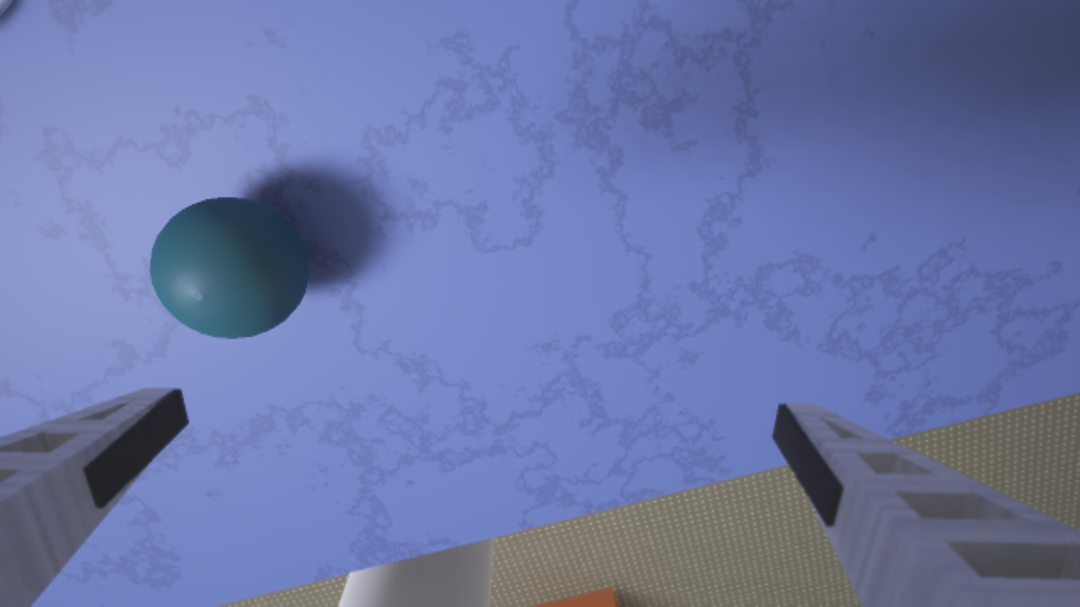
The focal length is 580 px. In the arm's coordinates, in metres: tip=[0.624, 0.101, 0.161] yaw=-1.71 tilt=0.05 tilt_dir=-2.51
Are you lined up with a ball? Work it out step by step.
Ball: pixel (230, 267)
Spot straight below the gripper: (502, 228)
Error right in the image ≈ -0.073 m
Error up in the image ≈ 0.001 m
Image right, in the arm's axes = (cos(yaw), sin(yaw)) = (cos(-1.71), sin(-1.71)) = (-0.139, -0.990)
Image up, in the arm's axes = (-sin(yaw), cos(yaw)) = (0.990, -0.139)
Move = error right × image right + error up × image up = -0.073 × (-0.139, -0.990) + 0.001 × (0.990, -0.139) = (0.011, 0.072) m
Target = tip + move = (0.624, 0.101) + (0.011, 0.072) = (0.635, 0.173) m
Length of the move = √(0.011² + 0.072²) = 0.073 m
Lined up (within 0.02 m)? 0.073 ≥ 0.02, so no
